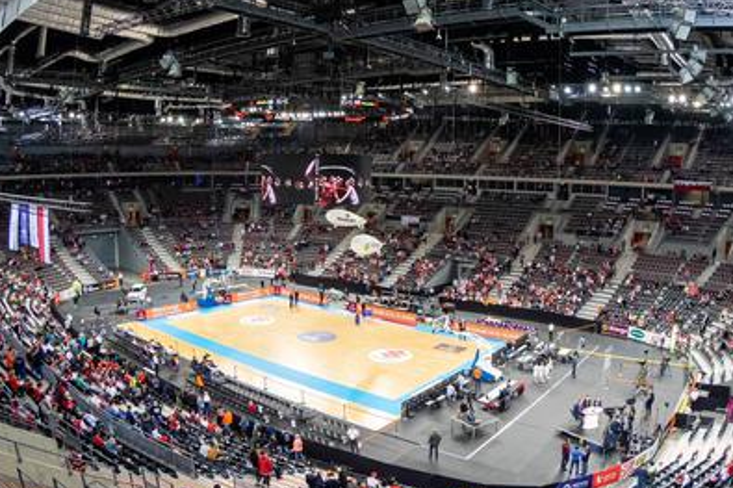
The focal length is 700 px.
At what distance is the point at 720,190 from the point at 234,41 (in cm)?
2978

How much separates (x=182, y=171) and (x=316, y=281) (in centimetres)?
1950

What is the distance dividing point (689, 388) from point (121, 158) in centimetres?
4764

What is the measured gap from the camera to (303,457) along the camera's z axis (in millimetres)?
20883

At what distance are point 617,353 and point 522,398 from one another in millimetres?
7708

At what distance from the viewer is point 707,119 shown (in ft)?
150

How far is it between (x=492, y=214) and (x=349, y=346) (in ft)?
59.2

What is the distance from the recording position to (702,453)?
20.7 m

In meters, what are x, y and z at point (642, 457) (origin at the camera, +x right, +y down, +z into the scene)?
(8.20, 6.27, 20.86)

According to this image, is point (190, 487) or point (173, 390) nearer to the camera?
point (190, 487)

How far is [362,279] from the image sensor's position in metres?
45.2

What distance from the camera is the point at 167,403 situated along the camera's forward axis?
24031mm

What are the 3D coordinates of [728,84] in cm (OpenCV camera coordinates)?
(1421, -626, 2641)

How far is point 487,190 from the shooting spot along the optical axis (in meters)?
51.1

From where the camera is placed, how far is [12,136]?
50.8 meters

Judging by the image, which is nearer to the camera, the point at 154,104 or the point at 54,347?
the point at 54,347

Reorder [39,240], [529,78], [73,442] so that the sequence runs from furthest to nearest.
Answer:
[529,78] > [39,240] > [73,442]

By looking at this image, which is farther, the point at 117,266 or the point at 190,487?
the point at 117,266

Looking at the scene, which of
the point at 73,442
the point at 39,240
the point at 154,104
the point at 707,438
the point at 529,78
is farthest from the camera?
the point at 154,104

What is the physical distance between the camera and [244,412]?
78.6 feet

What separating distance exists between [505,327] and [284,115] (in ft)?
68.3

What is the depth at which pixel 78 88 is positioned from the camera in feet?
106

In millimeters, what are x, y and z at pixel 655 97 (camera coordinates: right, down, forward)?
(14833, -7510, 34647)
